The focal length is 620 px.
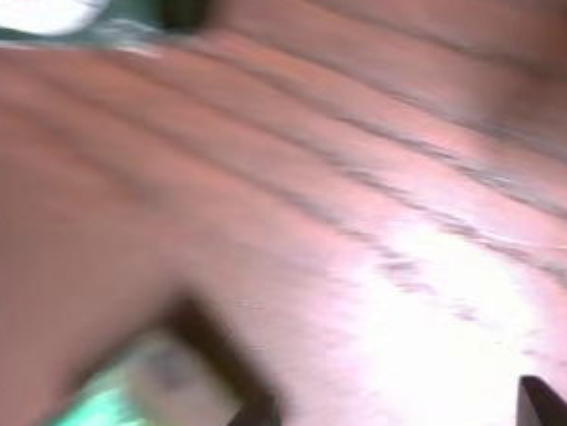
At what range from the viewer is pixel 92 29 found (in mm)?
138

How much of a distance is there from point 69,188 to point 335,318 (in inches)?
3.47

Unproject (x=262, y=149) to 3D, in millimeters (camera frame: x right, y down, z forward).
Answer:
(-5, -16, 158)

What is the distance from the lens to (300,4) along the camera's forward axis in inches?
5.53

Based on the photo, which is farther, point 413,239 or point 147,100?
point 147,100

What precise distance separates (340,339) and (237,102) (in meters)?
0.068

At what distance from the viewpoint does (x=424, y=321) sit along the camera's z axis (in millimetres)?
153

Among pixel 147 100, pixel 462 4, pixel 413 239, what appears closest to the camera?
pixel 462 4

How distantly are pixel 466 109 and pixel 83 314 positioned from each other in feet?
0.465

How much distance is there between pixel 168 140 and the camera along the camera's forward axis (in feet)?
0.560

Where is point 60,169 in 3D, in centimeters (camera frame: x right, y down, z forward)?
(-6.4, -1.3, 19.3)

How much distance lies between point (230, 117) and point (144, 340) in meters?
0.082

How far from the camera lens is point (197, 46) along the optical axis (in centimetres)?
15.7

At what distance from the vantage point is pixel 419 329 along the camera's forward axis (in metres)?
0.155

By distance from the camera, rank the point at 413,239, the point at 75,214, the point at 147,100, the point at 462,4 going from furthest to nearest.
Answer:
the point at 75,214 → the point at 147,100 → the point at 413,239 → the point at 462,4

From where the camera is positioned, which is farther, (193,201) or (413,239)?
(193,201)

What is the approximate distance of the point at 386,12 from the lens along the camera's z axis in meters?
0.132

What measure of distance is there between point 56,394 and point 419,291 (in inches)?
5.73

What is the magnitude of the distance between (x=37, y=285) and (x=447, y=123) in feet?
0.486

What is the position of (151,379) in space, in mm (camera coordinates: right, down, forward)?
(-38, 49, 190)

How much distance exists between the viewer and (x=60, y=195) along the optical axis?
0.645 feet

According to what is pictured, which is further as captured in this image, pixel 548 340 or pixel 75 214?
pixel 75 214

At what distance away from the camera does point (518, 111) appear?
0.411ft
